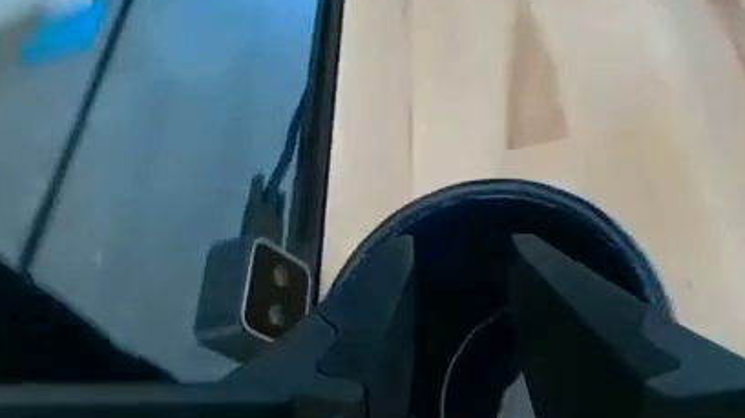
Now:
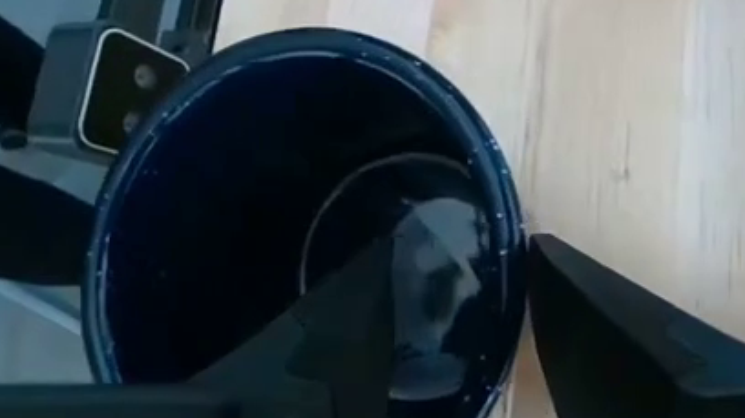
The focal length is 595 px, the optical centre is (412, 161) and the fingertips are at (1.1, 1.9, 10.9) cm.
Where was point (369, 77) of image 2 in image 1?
[510, 213]
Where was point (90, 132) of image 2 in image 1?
[249, 321]
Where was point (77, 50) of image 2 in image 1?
[233, 258]
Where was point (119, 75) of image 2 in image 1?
[264, 276]
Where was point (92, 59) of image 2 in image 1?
[247, 261]
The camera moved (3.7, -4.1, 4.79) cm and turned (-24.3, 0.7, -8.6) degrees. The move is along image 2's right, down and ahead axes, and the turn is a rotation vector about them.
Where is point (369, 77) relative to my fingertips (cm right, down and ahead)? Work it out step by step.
Match in image 1: (510, 213)
Lens distortion: small
With the camera's turn undone = (510, 213) rotated by (24.3, -0.7, 8.6) degrees = (518, -31)
Parallax in x = 518 - 369 = 149 px
Pixels from centre = 518 - 412 = 106 px
Depth = (focal length * move right - pixels from centre * move ahead) / parallax = (595 * 3.7 - 106 * 4.79) / 149 = (2201.5 - 507.74) / 149 = 1693.76 / 149 = 11.4 cm
Right of the camera = (x - centre x) * depth / focal length = (369 - 412) * 11.4 / 595 = -0.8 cm
Down from the camera = (y - centre y) * depth / focal length = (77 - 161) * 11.4 / 595 = -1.6 cm
From the fingertips = (right, down, depth) - fingertips = (-0.8, -1.6, 11.4) - (1.1, 1.9, 10.9) = (-1.9, -3.5, 0.5) cm
If I closed now, would that point be between the fingertips? no
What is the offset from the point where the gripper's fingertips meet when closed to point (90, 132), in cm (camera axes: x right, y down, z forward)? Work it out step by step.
Match in image 1: (249, 321)
Lens distortion: small
With the camera's turn undone = (249, 321) rotated by (24.3, -0.7, 8.6) degrees = (240, 39)
Parallax in x = 240 - 90 = 150 px
Pixels from centre = 240 - 412 = -172 px
Depth = (focal length * move right - pixels from centre * move ahead) / parallax = (595 * 3.7 - (-172) * 4.79) / 150 = (2201.5 - (-823.88)) / 150 = 3025.38 / 150 = 20.2 cm
Right of the camera = (x - centre x) * depth / focal length = (90 - 412) * 20.2 / 595 = -10.9 cm
Down from the camera = (y - centre y) * depth / focal length = (132 - 161) * 20.2 / 595 = -1.0 cm
From the fingertips = (right, down, depth) - fingertips = (-10.9, -1.0, 20.2) - (1.1, 1.9, 10.9) = (-12.0, -2.9, 9.3) cm
If I closed now, would that point be between the fingertips? no
